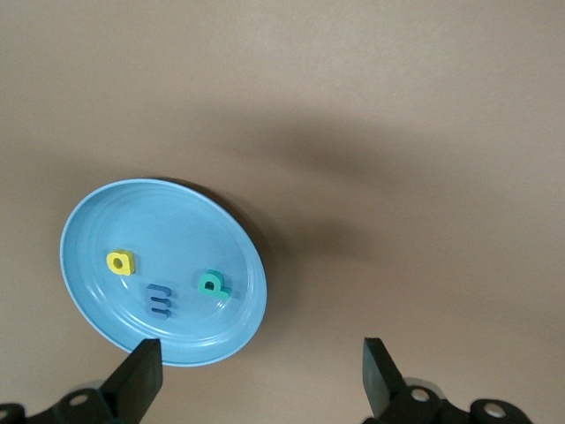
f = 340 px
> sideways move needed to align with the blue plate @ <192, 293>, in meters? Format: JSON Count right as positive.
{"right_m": -0.081}
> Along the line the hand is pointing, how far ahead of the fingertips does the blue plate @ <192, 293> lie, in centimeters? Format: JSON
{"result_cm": 16.9}
